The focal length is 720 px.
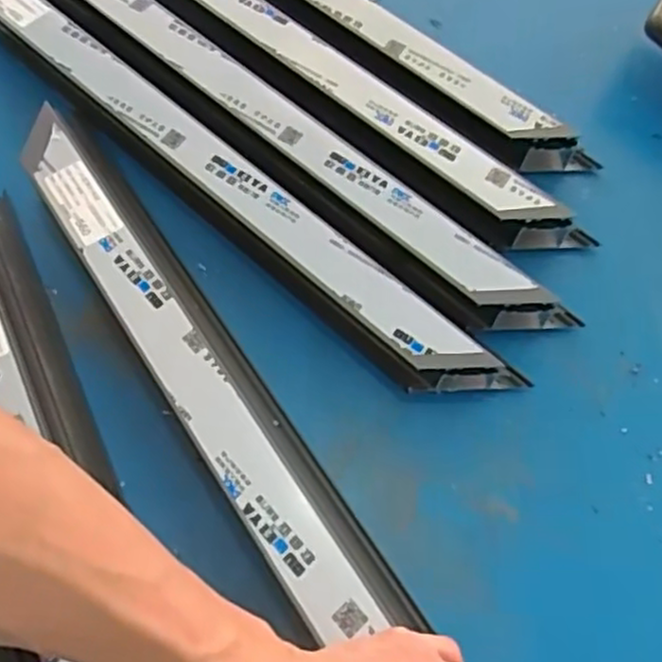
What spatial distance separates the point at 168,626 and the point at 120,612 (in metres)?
0.024

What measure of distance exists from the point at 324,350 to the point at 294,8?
30.7 cm

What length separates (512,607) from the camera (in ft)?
1.539

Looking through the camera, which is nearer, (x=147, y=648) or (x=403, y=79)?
(x=147, y=648)

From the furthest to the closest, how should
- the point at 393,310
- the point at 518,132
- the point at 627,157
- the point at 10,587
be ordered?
1. the point at 627,157
2. the point at 518,132
3. the point at 393,310
4. the point at 10,587

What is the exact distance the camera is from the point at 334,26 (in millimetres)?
600

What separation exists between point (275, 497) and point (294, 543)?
2.8 cm

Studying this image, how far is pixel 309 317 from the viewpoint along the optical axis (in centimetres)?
53.4

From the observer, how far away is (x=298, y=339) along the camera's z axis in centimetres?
53.2

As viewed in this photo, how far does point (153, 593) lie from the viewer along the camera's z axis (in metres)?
0.317

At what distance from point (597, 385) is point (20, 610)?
0.403 meters

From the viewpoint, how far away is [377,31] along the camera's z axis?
589mm

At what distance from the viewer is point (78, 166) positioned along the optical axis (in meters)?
0.522

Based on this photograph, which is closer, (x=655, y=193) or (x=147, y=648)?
(x=147, y=648)

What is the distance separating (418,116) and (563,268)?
16.6 centimetres

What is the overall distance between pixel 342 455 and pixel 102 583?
232mm

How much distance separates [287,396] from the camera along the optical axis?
1.719 ft

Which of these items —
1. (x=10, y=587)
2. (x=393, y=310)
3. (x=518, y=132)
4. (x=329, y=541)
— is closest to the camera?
(x=10, y=587)

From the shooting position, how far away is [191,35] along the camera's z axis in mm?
588

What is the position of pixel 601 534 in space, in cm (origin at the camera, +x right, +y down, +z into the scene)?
(17.9, 13.3, 49.0)

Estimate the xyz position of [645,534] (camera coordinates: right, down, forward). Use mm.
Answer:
(208, 133, 491)

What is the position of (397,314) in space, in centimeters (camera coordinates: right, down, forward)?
(4.5, -1.2, 48.8)

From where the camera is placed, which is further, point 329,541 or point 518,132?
point 518,132
